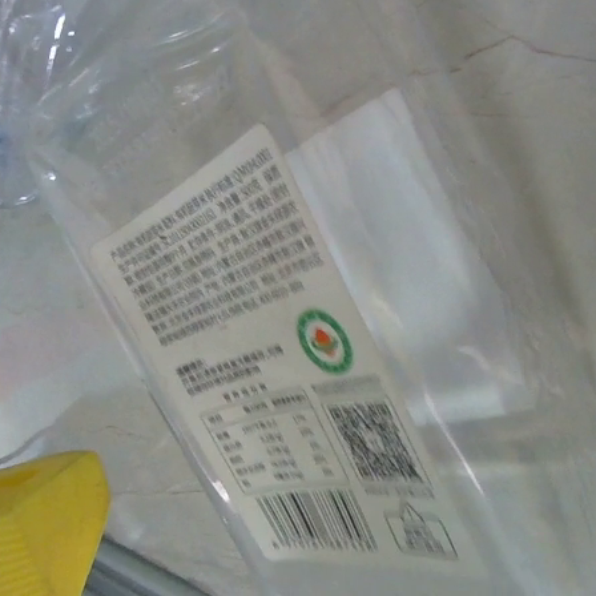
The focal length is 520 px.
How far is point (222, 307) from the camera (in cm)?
18.1
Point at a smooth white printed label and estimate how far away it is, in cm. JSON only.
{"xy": [222, 280], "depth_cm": 17.5}
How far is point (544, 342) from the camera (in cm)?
12.6
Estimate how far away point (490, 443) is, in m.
0.145
